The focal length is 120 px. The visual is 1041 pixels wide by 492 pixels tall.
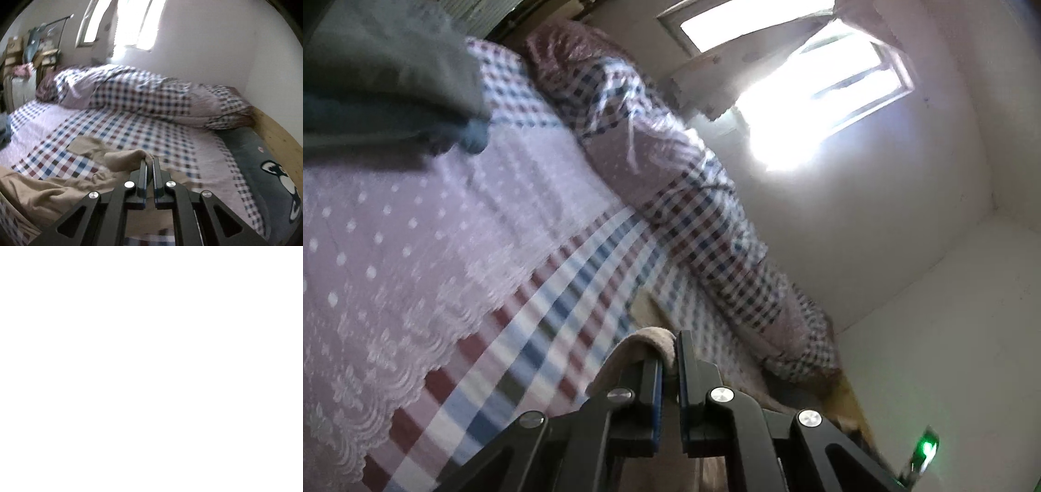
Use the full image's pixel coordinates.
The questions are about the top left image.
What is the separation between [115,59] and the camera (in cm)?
102.5

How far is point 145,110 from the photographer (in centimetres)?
72.1

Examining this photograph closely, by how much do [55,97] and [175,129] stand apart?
0.902 meters

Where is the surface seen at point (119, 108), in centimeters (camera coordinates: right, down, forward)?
(-19.1, -14.3, 71.0)

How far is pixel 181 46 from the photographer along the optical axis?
2.967 ft

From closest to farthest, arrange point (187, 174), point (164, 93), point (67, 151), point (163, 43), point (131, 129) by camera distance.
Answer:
point (67, 151), point (187, 174), point (131, 129), point (164, 93), point (163, 43)

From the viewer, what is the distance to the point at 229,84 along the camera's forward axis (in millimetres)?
1007

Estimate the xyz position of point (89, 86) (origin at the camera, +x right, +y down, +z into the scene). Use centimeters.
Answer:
(-39.0, -29.2, 64.2)

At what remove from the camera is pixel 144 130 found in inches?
23.68

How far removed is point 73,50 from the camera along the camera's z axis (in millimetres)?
942

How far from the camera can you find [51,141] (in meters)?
0.364

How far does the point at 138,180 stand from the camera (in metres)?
0.079

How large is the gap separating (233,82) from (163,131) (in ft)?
3.593

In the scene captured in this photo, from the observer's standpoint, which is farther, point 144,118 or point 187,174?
point 144,118

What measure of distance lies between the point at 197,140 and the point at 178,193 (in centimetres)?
68.0

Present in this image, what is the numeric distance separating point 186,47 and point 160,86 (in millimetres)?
647

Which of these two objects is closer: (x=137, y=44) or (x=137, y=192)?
(x=137, y=192)
